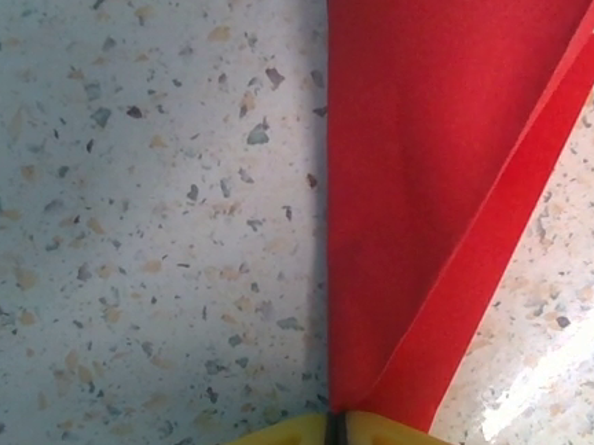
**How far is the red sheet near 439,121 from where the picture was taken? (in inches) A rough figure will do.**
3in.

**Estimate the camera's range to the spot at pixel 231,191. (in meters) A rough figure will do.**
0.09m.

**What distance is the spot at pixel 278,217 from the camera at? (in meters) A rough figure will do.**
0.09m.

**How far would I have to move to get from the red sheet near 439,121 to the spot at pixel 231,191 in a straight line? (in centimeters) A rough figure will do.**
4cm.

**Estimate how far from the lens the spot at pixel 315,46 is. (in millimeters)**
91mm.

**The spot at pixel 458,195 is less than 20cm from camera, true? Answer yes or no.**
Yes.

